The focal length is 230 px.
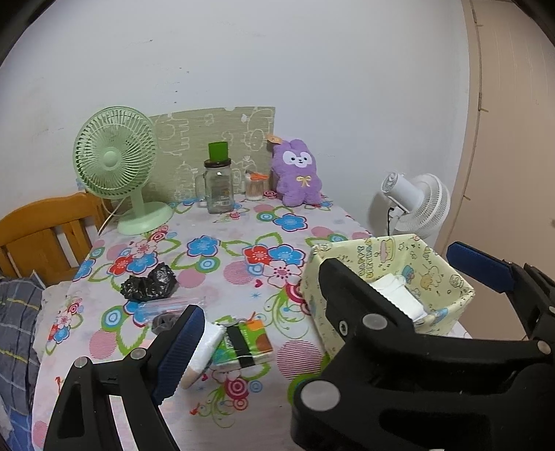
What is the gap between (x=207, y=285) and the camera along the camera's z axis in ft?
1.17

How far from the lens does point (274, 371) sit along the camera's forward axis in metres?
0.23

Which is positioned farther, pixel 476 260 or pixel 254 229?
pixel 254 229

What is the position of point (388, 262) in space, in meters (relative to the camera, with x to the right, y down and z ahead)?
(0.180, 0.057, 0.332)

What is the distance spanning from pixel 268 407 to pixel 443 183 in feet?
4.32

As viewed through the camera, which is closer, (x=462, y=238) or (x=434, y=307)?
(x=434, y=307)

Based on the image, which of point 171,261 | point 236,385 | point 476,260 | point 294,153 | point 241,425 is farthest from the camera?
point 294,153

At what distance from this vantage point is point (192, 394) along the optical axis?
0.19 m

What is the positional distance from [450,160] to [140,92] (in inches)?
56.47

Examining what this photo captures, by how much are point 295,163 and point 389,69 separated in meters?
0.59

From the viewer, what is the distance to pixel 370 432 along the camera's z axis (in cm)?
2.7

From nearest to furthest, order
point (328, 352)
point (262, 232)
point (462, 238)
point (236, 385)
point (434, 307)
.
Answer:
1. point (236, 385)
2. point (328, 352)
3. point (434, 307)
4. point (262, 232)
5. point (462, 238)

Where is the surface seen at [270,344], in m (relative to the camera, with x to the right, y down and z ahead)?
(-0.009, 0.140, 0.240)

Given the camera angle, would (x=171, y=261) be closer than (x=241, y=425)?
No

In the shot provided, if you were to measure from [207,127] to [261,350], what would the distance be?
616mm

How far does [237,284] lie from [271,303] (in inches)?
2.77

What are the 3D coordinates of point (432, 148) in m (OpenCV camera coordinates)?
(0.761, -0.404, 0.883)

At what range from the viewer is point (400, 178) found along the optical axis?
71.2cm

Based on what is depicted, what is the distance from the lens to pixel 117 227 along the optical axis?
1.742 ft

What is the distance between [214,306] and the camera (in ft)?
1.04

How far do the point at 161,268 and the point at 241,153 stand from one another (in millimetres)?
473

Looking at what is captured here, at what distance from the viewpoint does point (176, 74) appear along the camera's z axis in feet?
1.66

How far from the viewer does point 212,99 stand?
0.58 meters
